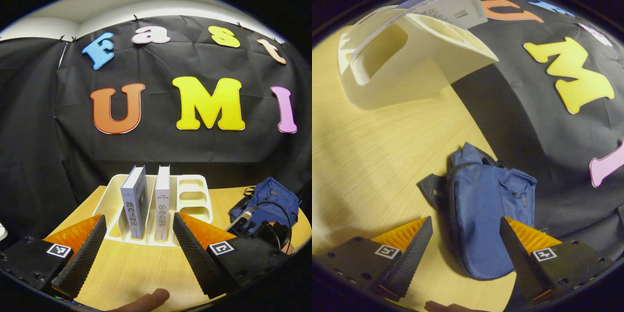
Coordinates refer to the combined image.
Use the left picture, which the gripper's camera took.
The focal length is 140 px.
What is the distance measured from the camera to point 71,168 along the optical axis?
74.7 centimetres

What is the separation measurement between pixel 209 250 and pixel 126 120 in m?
0.62

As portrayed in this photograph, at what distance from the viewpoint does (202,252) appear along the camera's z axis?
0.216ft

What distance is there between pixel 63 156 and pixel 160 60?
81.0 cm

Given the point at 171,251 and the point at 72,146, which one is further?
the point at 72,146

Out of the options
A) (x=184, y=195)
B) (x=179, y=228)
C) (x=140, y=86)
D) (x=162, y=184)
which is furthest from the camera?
(x=140, y=86)

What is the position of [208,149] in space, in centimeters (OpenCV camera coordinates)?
(24.1, -3.1, 60.8)

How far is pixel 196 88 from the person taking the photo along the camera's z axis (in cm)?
53.0

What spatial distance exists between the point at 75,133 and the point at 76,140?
39mm

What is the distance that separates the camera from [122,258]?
0.973 feet

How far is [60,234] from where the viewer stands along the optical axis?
0.243 ft

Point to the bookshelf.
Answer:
(188, 201)

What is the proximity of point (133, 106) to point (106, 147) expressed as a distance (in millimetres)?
267

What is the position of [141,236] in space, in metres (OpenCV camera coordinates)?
(-0.040, 0.292, 0.374)

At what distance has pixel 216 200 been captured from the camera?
574mm

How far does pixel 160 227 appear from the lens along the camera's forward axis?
1.129ft

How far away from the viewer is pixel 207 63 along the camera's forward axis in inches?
18.91

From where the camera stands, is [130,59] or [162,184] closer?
[162,184]
